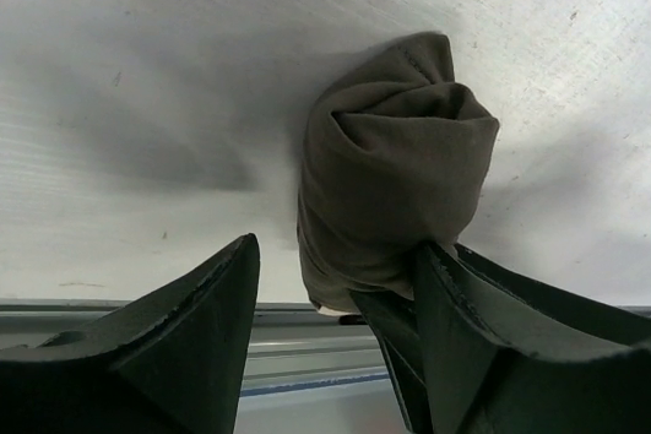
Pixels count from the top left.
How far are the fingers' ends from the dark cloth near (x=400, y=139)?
4.1 cm.

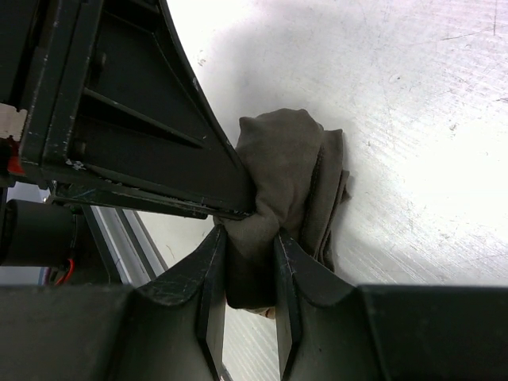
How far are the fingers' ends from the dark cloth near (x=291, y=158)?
3.9 cm.

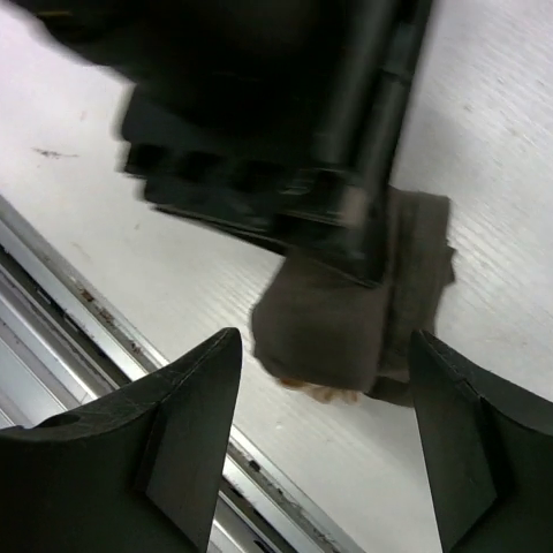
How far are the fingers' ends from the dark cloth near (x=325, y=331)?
1.9 cm.

